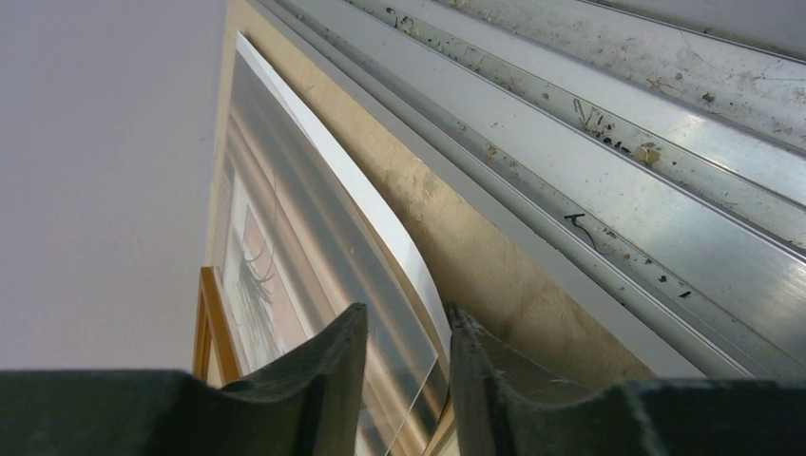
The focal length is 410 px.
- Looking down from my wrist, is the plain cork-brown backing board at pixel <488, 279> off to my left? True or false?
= False.
